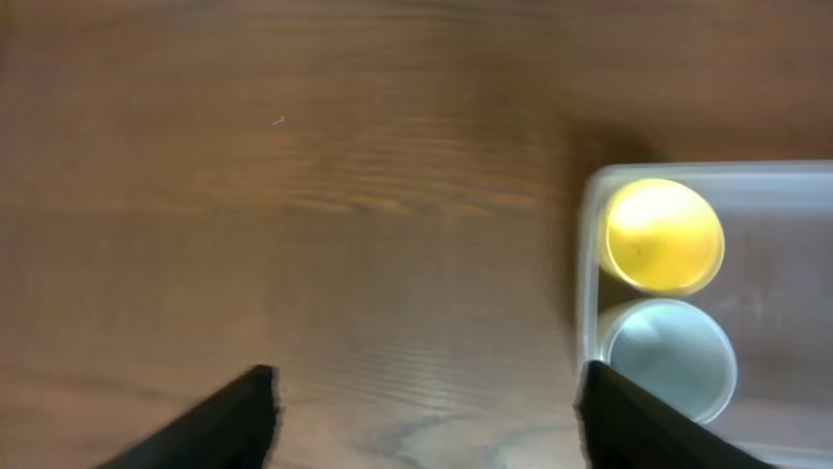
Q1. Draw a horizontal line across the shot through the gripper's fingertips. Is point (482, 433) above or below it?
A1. below

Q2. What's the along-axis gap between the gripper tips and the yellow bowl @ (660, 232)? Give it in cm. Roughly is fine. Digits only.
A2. 23

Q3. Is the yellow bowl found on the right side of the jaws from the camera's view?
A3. yes

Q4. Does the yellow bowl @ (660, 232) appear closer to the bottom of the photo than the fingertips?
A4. no

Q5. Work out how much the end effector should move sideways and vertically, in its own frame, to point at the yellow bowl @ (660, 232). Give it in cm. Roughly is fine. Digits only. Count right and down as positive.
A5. (19, 7)

